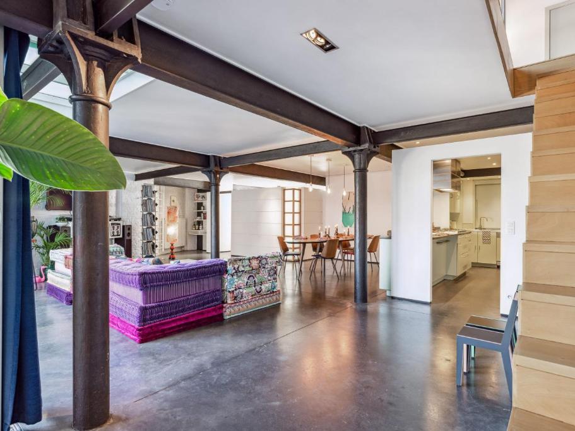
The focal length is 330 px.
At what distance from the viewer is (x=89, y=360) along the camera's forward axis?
78.5 inches

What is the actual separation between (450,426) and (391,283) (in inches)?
137

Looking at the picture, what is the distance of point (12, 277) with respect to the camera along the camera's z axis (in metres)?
1.90

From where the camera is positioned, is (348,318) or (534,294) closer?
(534,294)

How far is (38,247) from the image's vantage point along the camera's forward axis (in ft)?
21.2

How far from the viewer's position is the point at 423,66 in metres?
2.97

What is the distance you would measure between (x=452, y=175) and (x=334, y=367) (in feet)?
19.6

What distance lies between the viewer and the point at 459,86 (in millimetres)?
3437

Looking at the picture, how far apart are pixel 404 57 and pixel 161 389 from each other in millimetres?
3367

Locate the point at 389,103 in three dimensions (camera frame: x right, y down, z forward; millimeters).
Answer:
(1210, -1332, 3908)

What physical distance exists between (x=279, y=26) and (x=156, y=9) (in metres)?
0.82

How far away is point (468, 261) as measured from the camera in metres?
7.91

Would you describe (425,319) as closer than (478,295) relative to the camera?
Yes

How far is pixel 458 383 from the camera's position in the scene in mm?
2670

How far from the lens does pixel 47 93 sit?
3.59m

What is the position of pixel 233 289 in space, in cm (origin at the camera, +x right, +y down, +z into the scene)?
(-73, 100, 443)

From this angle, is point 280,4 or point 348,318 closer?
point 280,4

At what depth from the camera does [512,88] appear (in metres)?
3.55

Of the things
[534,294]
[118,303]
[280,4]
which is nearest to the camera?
[534,294]

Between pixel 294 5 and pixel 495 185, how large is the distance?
9120 millimetres

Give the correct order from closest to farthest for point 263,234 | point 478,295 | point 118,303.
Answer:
point 118,303 < point 478,295 < point 263,234

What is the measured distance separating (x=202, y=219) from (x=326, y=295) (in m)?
8.71

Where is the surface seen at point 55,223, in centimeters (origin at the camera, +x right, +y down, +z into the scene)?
(-567, 20, 790)
